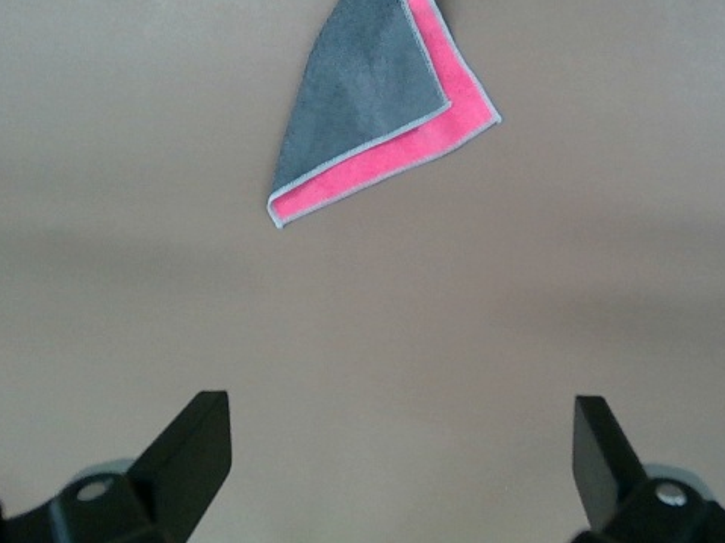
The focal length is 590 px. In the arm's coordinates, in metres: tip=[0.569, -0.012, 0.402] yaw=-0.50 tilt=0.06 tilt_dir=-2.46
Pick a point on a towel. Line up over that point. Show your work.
Towel: at (389, 100)
Spot straight below the gripper: (440, 184)
Error right in the image ≈ -0.044 m
Error up in the image ≈ 0.080 m
Image right, in the arm's axes = (cos(yaw), sin(yaw)) = (cos(-0.50), sin(-0.50)) = (0.878, -0.479)
Image up, in the arm's axes = (-sin(yaw), cos(yaw)) = (0.479, 0.878)
Move = error right × image right + error up × image up = -0.044 × (0.878, -0.479) + 0.080 × (0.479, 0.878) = (0.000, 0.091) m
New position = tip + move = (0.569, -0.012) + (0.000, 0.091) = (0.569, 0.079) m
Distance to move = √(0.000² + 0.091²) = 0.091 m
Already lined up (within 0.02 m)? 0.091 ≥ 0.02, so no
